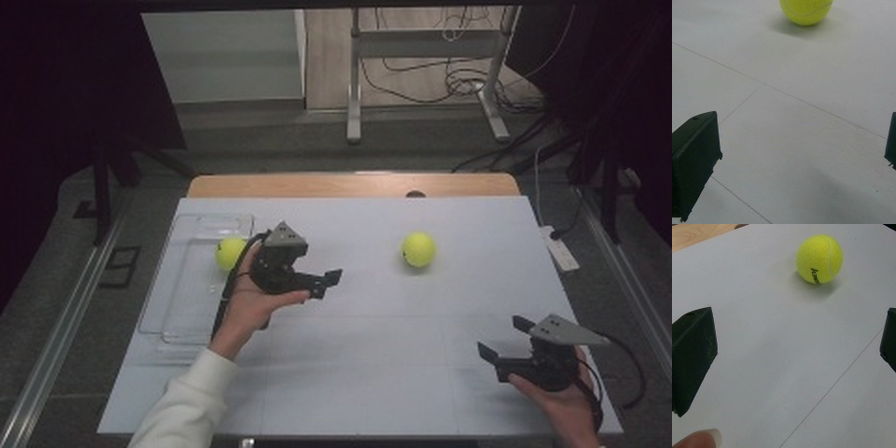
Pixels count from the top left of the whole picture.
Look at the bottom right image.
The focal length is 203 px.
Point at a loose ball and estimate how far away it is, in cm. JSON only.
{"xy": [819, 259], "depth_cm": 26.3}
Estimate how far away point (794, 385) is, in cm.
21.4
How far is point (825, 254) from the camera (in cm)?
26.1
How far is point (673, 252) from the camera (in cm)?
30.7
